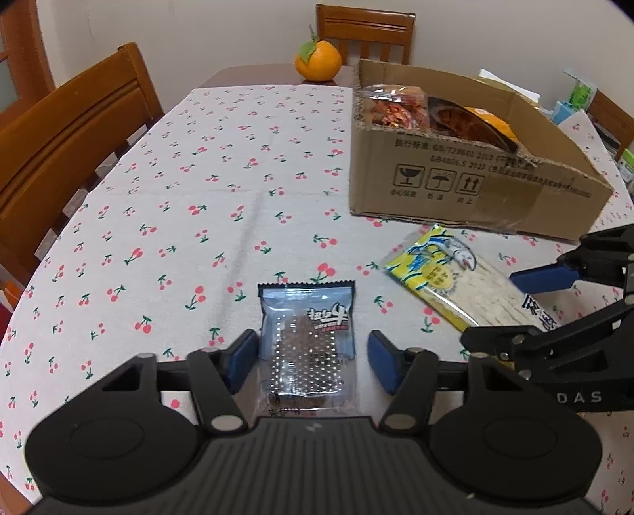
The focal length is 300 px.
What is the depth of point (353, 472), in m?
0.045
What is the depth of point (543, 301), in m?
0.181
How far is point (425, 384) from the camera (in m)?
0.077
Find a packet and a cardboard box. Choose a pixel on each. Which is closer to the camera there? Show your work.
Packet: pixel (307, 369), depth ≈ 13.8 cm
Cardboard box: pixel (412, 176), depth ≈ 19.2 cm
Depths: 13.8 < 19.2
Closer to the camera: packet
